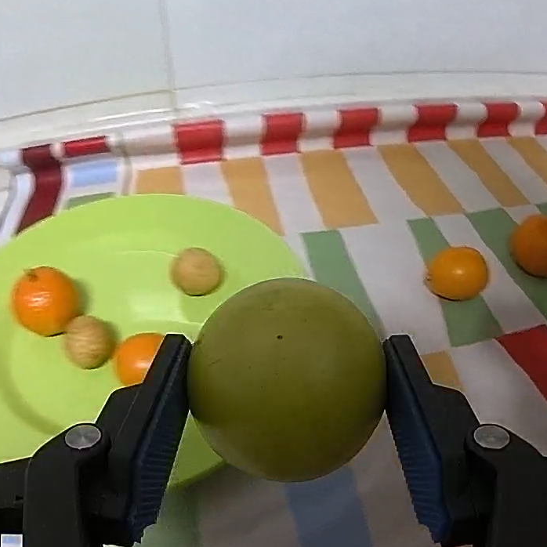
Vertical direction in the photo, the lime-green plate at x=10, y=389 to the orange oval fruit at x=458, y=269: up.
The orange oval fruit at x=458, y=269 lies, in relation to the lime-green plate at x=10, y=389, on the right side of it in the image.
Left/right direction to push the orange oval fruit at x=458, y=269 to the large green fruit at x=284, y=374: left.
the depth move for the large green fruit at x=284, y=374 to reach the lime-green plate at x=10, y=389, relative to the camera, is farther
